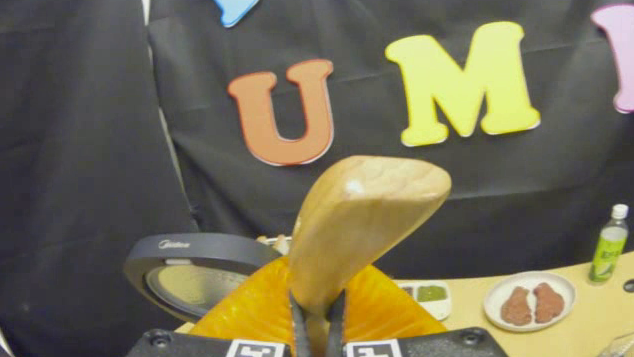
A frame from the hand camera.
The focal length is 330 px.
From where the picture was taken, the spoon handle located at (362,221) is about 0.083 meters away.
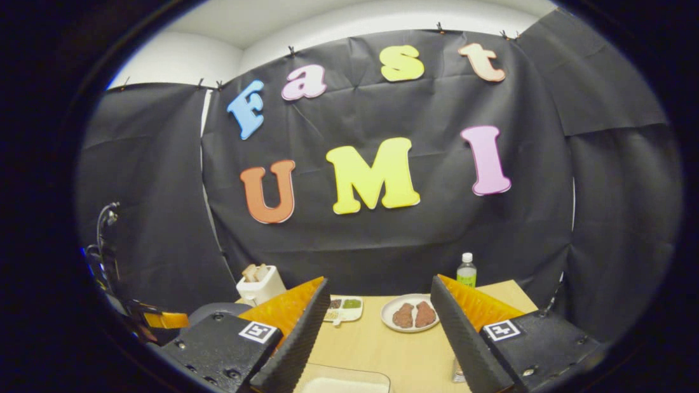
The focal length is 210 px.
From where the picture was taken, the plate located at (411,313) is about 0.525 meters away.
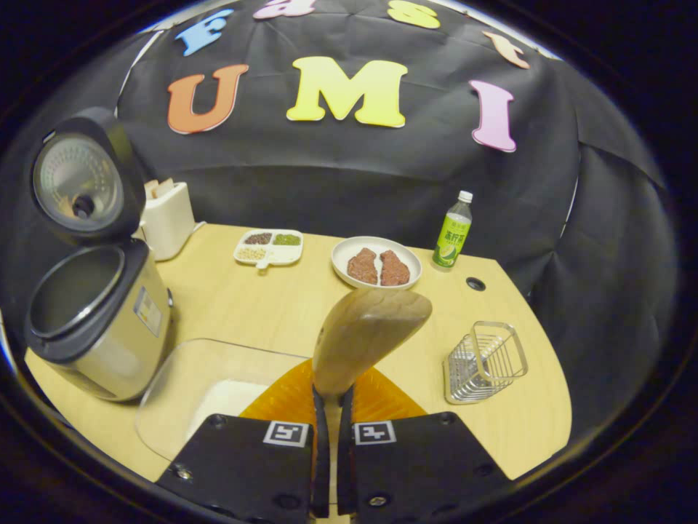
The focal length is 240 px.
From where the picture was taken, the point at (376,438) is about 0.056 meters away.
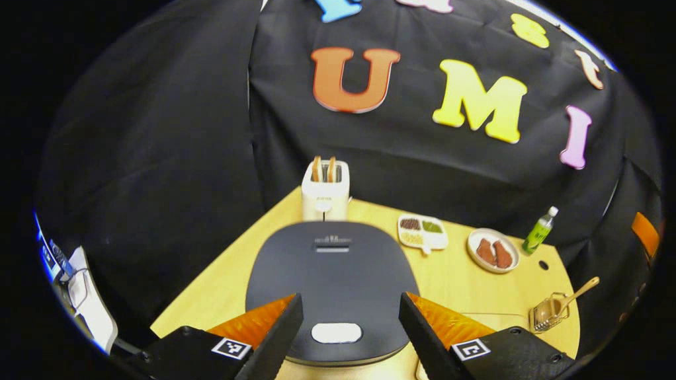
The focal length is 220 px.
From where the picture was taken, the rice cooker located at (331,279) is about 0.214 meters away.
